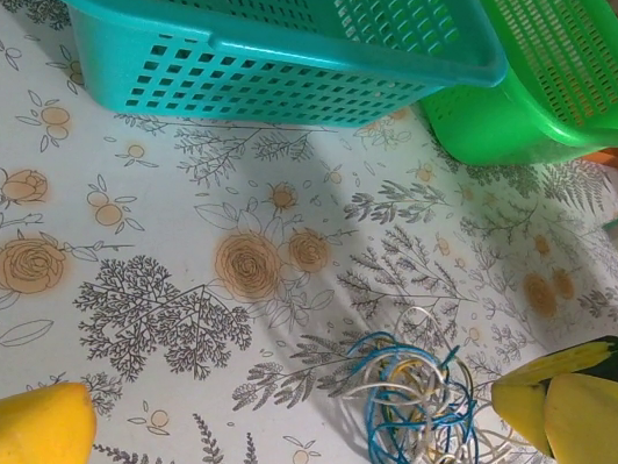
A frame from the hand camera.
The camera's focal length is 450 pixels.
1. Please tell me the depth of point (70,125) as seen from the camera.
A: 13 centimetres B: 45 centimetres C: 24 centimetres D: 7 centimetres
C
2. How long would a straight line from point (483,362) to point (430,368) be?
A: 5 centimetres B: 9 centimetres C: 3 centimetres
B
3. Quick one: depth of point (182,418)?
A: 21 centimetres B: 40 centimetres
A
